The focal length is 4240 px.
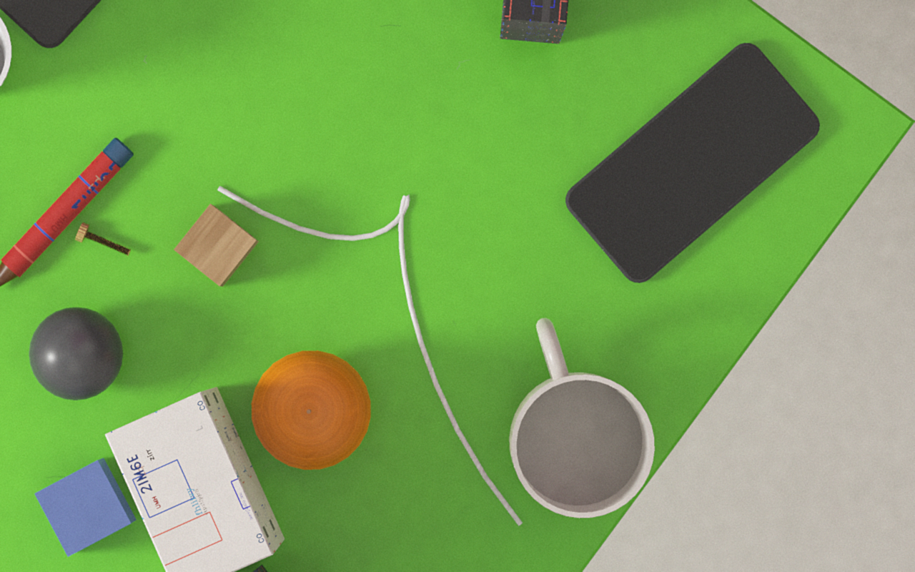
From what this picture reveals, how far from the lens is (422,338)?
2.595 meters

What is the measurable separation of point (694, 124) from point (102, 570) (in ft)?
1.489

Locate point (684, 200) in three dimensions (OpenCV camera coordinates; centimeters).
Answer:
(13.9, -5.2, 259.0)

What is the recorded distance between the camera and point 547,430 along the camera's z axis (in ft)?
8.507

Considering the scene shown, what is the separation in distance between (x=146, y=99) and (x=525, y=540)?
1.171 ft

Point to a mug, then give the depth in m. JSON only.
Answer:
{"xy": [580, 439], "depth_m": 2.593}

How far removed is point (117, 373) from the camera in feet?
8.416

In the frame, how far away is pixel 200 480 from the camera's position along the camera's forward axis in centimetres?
243.1

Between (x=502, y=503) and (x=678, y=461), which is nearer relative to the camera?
(x=502, y=503)

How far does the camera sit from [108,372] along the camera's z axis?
2553mm

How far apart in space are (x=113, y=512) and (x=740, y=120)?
0.450 metres

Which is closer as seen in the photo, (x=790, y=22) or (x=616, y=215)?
(x=616, y=215)

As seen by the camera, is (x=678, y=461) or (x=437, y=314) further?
(x=678, y=461)

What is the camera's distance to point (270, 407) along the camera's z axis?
2.537 meters

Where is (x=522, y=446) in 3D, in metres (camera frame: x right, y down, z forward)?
(0.040, 0.098, 2.593)

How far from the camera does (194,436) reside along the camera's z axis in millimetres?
2431

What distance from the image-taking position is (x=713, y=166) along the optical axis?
2.590 m

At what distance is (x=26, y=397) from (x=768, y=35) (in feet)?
1.660
